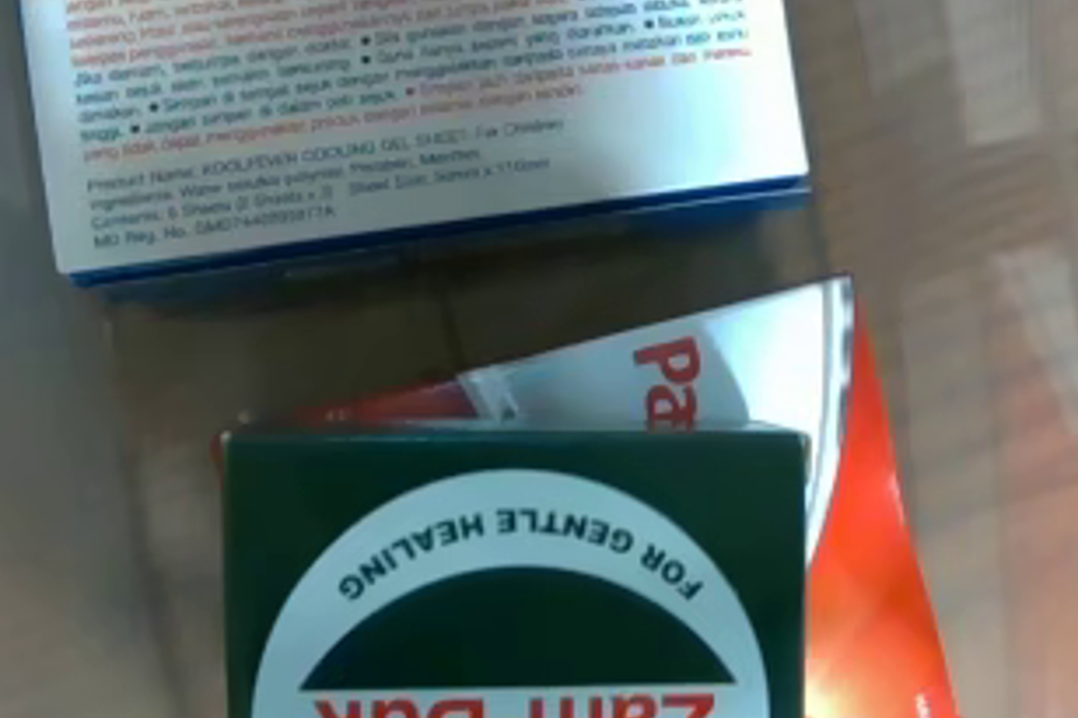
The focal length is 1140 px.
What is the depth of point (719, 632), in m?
0.123
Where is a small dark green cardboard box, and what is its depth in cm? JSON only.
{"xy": [512, 604], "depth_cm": 12.2}
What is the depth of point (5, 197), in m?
0.175
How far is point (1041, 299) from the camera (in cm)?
18.6
